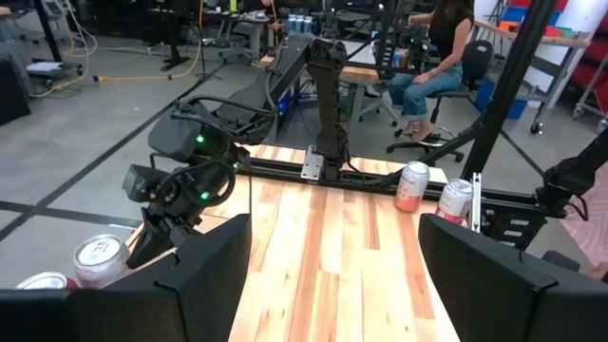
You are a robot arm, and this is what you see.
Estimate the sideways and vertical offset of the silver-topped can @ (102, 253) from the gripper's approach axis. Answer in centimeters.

Left by 28.3 centimeters; down by 18.1 centimeters.

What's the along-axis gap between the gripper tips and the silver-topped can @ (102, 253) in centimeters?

About 24.7 centimeters.

